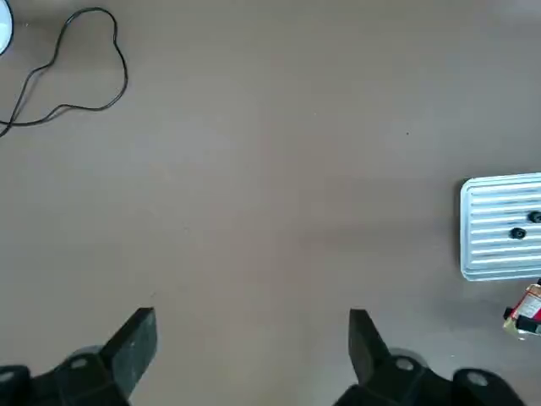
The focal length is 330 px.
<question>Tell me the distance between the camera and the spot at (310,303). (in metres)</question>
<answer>0.647 m.</answer>
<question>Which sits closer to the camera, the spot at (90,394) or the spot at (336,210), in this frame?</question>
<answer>The spot at (90,394).</answer>
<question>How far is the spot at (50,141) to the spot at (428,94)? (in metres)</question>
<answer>0.710 m.</answer>
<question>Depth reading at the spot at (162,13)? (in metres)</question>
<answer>0.582 m.</answer>
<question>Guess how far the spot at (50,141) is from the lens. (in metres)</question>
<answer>0.613 m.</answer>
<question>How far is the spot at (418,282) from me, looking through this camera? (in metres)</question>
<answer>0.639 m.</answer>
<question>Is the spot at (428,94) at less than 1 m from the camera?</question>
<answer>Yes.</answer>
